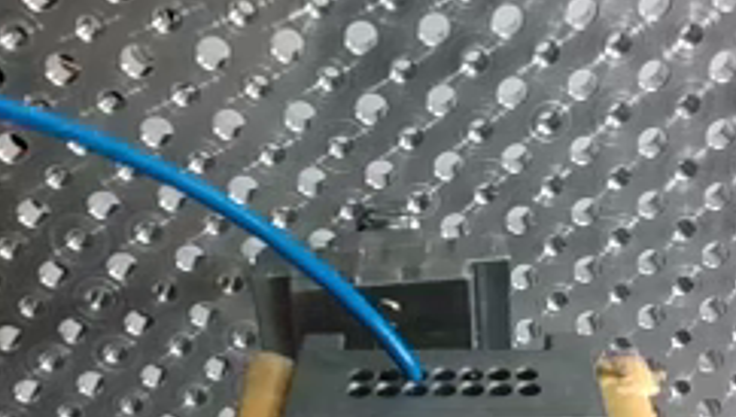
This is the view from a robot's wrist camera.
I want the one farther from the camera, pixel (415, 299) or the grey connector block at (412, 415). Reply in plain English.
Pixel (415, 299) is deeper.

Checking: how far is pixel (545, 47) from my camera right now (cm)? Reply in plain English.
Somewhere near 25.2 cm.

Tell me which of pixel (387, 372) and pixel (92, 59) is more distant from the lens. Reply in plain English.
Pixel (92, 59).

